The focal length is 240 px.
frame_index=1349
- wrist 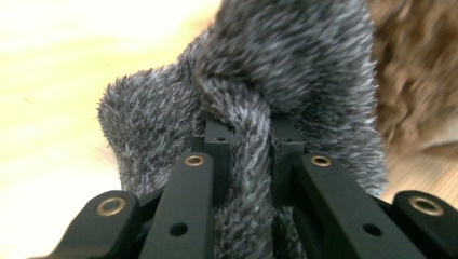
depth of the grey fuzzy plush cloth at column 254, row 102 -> approximately 90 mm
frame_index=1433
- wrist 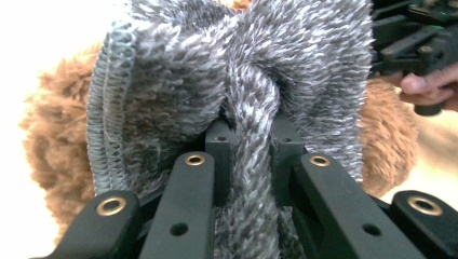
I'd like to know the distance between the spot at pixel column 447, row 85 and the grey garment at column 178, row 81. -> approximately 254 mm
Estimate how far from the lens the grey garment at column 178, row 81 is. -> approximately 76 mm
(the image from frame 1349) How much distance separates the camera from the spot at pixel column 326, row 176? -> approximately 68 mm
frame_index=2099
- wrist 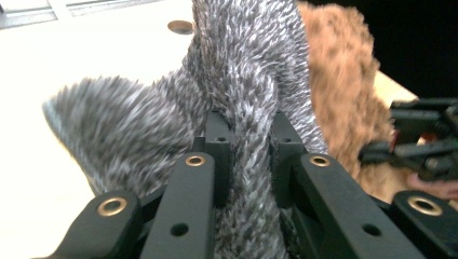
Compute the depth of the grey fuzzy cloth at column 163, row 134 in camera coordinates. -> approximately 96 mm
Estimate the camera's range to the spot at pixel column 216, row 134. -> approximately 86 mm
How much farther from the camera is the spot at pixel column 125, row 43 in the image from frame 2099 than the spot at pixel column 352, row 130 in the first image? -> 245 mm
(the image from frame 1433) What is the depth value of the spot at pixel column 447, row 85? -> approximately 211 mm
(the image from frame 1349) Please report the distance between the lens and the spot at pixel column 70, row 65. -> approximately 159 mm
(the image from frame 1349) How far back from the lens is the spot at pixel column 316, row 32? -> approximately 84 mm
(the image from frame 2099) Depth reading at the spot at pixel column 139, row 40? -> approximately 355 mm
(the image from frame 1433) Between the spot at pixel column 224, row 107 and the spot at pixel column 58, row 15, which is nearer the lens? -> the spot at pixel column 224, row 107
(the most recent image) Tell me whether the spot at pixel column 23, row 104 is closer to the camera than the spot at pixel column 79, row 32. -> yes
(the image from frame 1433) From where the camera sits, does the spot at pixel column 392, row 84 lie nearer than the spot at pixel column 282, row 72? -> no
